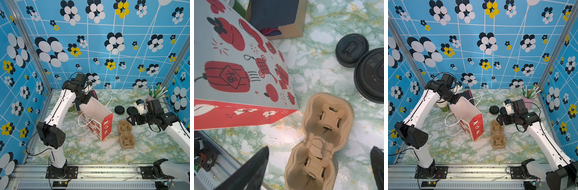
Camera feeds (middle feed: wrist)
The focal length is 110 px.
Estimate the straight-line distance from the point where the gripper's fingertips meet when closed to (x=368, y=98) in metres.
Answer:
0.125

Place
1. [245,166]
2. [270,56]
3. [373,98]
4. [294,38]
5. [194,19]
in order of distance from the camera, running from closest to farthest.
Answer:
[245,166]
[373,98]
[194,19]
[270,56]
[294,38]

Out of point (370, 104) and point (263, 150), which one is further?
point (370, 104)

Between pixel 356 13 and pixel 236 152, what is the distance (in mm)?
567

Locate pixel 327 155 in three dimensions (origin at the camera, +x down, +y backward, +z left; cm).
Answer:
(11.7, -20.7, -7.9)

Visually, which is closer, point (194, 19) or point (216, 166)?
point (194, 19)

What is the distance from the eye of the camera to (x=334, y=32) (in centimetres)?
30.6

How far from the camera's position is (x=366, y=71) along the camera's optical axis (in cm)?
14.4

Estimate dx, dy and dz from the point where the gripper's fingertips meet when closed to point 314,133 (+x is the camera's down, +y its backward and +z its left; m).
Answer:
(0.030, -0.137, -0.033)

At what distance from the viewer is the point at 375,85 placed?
135 mm

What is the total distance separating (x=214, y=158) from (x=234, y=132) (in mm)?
102

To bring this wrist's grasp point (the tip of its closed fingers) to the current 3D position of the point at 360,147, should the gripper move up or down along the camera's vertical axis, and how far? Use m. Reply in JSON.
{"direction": "down", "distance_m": 0.071}

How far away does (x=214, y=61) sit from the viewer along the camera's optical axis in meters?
0.160

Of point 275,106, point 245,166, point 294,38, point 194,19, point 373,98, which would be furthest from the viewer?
point 294,38

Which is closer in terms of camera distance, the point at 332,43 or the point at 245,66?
the point at 245,66

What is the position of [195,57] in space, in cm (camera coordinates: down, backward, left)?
(-3.9, -14.6, 9.8)

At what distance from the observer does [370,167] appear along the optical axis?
210 millimetres

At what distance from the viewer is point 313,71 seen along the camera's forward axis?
0.320m

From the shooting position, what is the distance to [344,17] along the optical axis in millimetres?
298

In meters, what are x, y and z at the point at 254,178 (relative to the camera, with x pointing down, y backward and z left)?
(0.058, -0.089, 0.024)

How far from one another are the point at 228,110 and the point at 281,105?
97 mm

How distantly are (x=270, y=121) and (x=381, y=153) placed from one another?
0.263 m

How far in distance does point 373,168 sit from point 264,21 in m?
0.444

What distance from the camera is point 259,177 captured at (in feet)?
0.313

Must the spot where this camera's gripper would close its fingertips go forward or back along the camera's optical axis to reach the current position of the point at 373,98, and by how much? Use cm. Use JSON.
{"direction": "forward", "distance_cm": 5.1}

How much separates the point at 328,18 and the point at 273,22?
0.178 meters

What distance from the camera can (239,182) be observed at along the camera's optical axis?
0.076m
